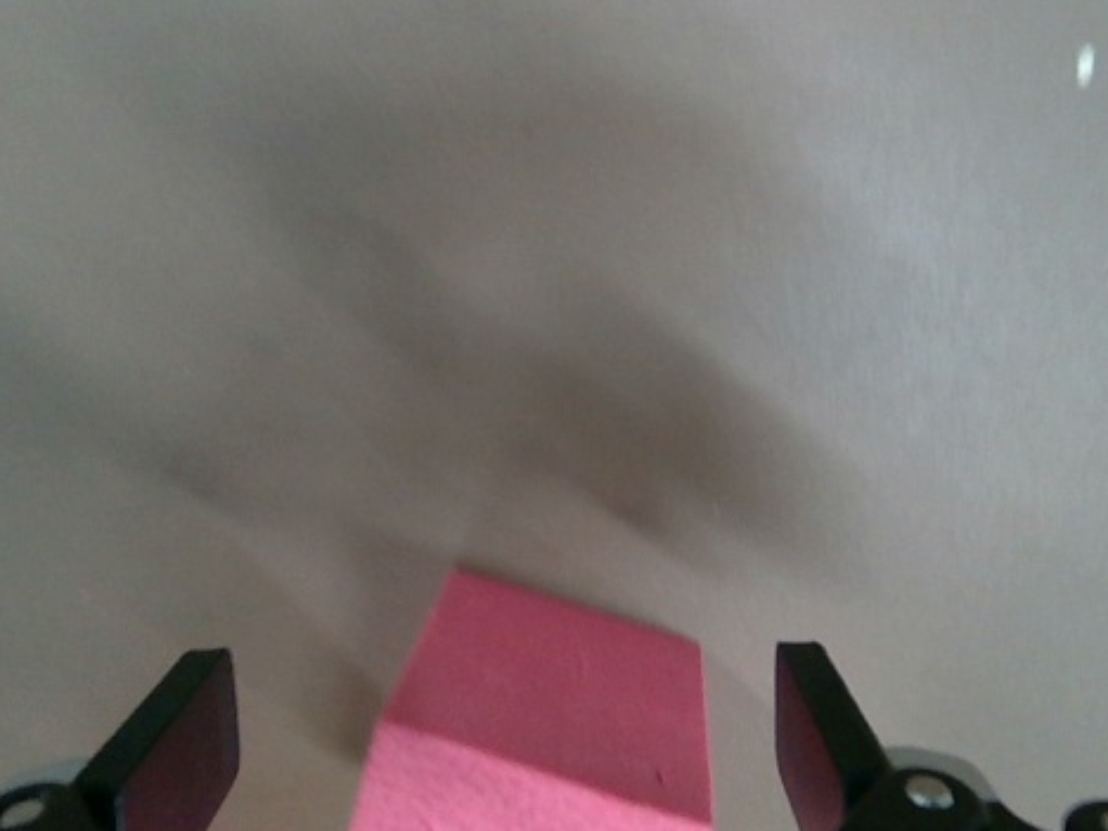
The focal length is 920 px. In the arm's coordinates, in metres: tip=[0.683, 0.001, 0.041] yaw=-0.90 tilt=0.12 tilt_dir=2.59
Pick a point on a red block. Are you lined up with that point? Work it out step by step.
Red block: at (538, 763)
Spot straight below the gripper: (539, 562)
Error right in the picture ≈ 0.005 m
Error up in the picture ≈ -0.019 m
Picture right, in the arm's axes = (cos(yaw), sin(yaw)) = (cos(-0.90), sin(-0.90)) = (0.622, -0.783)
Picture up, in the arm's axes = (-sin(yaw), cos(yaw)) = (0.783, 0.622)
Move = error right × picture right + error up × picture up = 0.005 × (0.622, -0.783) + (-0.019) × (0.783, 0.622) = (-0.012, -0.016) m
Goal = tip + move = (0.683, 0.001) + (-0.012, -0.016) = (0.671, -0.015) m
Length of the move = √((-0.012)² + (-0.016)²) = 0.02000 m
Lined up (within 0.02 m)? 0.02000 ≥ 0.02, so no
